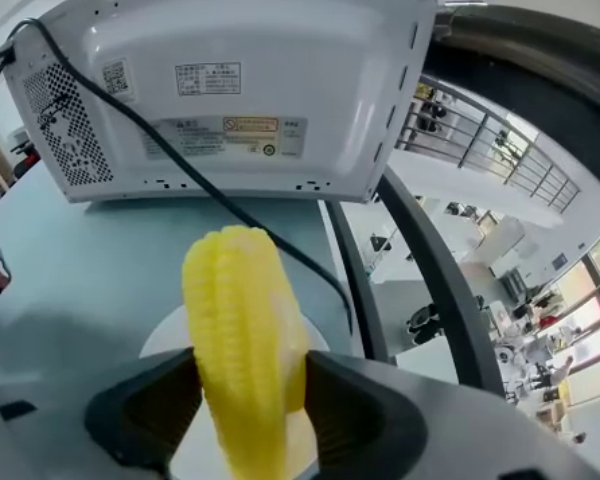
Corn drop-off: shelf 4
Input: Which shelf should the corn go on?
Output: The corn should go on shelf 4.
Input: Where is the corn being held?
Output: The corn is between the gripper's two black fingers, above the white plate.
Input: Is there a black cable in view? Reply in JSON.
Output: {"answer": "yes"}
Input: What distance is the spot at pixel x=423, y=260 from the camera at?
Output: Measured from the camera, the spot at pixel x=423, y=260 is 221 millimeters away.
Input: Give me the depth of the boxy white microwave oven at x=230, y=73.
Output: The range from the camera to the boxy white microwave oven at x=230, y=73 is 116 millimeters.
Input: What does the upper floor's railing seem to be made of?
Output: The railing seems to be made of metal.
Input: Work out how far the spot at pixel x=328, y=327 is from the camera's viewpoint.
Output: Looking through the camera, the spot at pixel x=328, y=327 is about 180 millimeters away.
